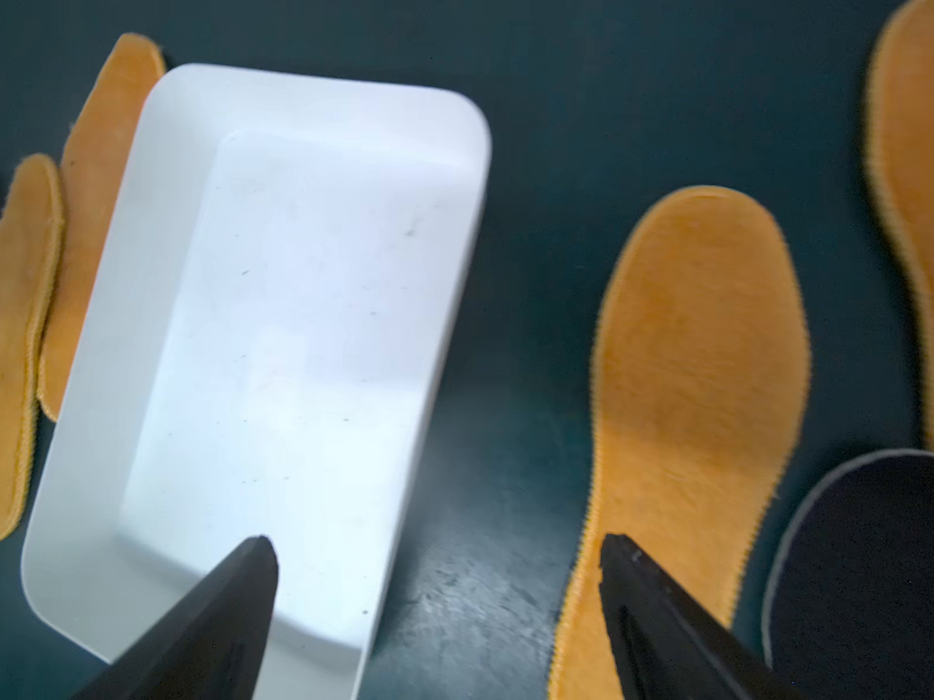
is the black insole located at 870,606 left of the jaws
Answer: no
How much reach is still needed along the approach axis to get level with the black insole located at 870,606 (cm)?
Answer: 3.1cm
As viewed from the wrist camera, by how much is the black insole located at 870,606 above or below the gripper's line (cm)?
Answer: down: 6.3cm
